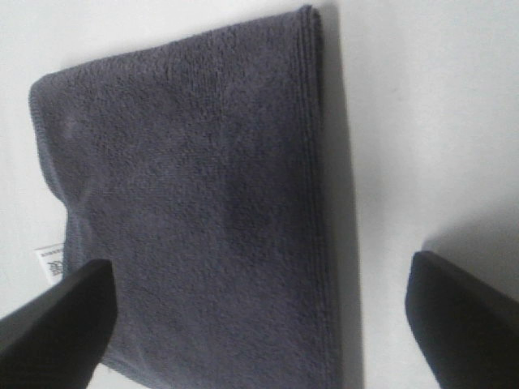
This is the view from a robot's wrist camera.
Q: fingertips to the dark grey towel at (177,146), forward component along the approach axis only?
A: The approach-axis offset between the TCP and the dark grey towel at (177,146) is 34 millimetres.
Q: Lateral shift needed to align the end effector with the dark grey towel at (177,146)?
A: The side-to-side move that centers the gripper on the dark grey towel at (177,146) is 28 millimetres left.
